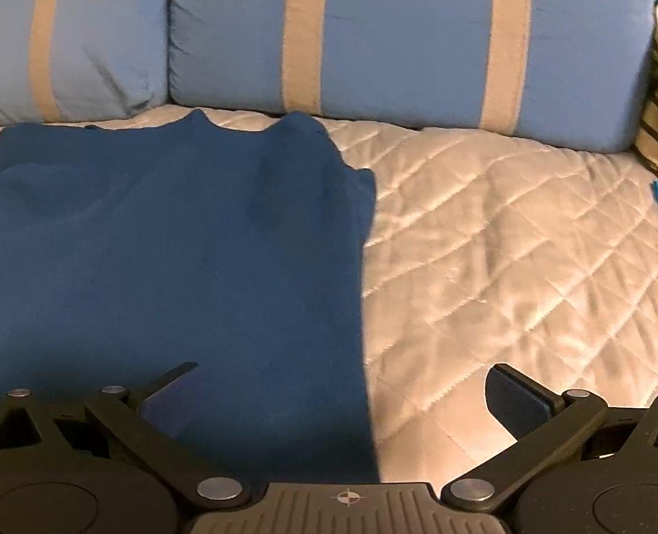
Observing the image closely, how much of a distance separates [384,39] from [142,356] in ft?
1.213

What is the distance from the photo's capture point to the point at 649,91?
0.366m

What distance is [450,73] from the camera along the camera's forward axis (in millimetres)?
401

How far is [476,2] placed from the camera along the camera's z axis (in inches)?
14.08

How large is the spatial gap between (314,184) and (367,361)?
0.148 metres

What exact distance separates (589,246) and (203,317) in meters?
0.285

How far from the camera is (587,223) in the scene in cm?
32.0

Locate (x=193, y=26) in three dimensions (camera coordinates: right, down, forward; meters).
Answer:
(-0.159, -0.277, 0.427)

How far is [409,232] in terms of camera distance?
0.322 m

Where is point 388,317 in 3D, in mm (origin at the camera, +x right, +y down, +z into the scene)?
(35, 30, 254)

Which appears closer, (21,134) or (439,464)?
(439,464)

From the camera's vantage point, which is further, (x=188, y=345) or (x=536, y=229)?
(x=536, y=229)

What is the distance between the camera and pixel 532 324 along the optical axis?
24.3 cm

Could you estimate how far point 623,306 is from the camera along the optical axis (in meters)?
0.252

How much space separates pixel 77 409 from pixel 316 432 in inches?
4.84

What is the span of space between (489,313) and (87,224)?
28.1 centimetres

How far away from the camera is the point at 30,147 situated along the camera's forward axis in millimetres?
360

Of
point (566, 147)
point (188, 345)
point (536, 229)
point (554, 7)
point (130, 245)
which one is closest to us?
point (188, 345)

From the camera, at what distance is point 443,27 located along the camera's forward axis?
0.378 metres

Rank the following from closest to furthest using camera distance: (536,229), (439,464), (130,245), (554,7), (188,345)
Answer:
(439,464), (188,345), (130,245), (536,229), (554,7)

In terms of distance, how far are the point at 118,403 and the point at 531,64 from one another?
0.455 metres

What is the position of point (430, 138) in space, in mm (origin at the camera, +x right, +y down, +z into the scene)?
(95, -122, 391)

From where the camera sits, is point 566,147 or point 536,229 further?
point 566,147
